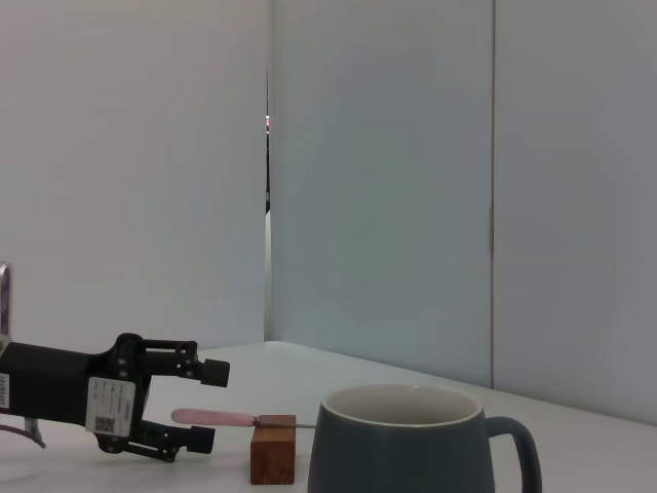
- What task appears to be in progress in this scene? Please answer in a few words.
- Grasping a pink-handled tool
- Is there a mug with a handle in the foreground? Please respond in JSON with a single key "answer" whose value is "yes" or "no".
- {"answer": "yes"}
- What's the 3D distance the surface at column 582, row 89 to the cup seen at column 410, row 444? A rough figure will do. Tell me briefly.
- Somewhere around 49 cm.
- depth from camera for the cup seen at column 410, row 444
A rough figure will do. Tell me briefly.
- The cup seen at column 410, row 444 sits about 26 cm away.
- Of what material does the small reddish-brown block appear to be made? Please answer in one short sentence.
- The small block appears to be made of wood.
